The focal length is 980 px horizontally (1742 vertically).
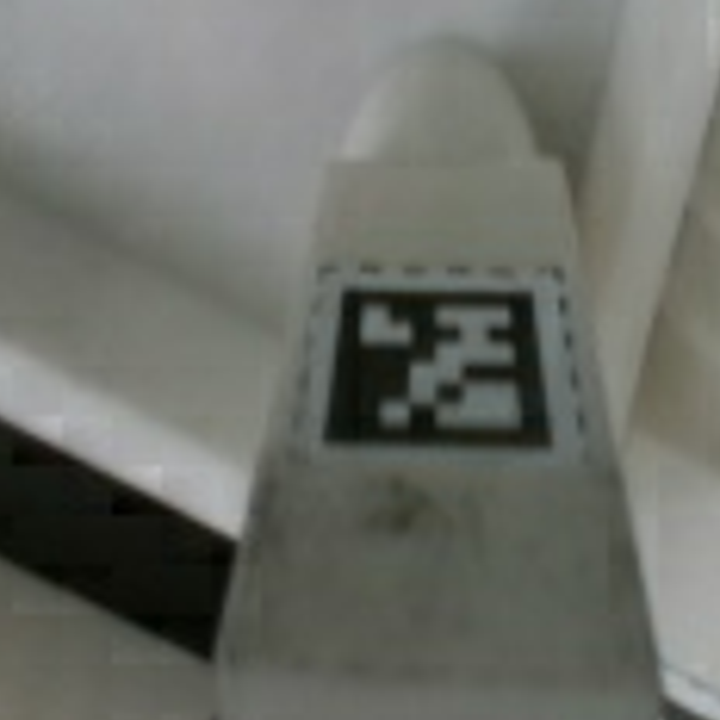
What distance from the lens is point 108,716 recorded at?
17.0cm

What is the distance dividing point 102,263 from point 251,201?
0.078 ft

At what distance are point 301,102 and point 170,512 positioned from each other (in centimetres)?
5.2

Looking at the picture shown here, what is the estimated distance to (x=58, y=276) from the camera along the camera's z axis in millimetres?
148

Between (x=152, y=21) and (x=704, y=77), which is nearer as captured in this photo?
(x=704, y=77)

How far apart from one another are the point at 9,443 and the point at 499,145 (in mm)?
92

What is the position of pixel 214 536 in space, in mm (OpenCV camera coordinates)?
(-26, 18, 174)

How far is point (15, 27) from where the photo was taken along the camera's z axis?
14.8 cm

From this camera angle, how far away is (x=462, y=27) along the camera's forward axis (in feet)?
0.467

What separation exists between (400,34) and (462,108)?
1.2 cm

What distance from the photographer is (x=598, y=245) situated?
0.431 ft

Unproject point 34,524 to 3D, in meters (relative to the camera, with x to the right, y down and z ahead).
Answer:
(-0.058, 0.017, 0.177)

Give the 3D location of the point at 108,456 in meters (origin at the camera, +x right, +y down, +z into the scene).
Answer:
(-0.036, 0.008, 0.140)

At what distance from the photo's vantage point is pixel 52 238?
15.1 cm

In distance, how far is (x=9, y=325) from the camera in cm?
14.0

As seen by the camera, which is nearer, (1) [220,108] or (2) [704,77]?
(2) [704,77]

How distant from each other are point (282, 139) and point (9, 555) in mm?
71

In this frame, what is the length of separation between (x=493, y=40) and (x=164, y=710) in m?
0.087

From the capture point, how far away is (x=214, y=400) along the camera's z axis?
0.143 metres

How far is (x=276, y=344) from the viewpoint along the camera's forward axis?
152 mm
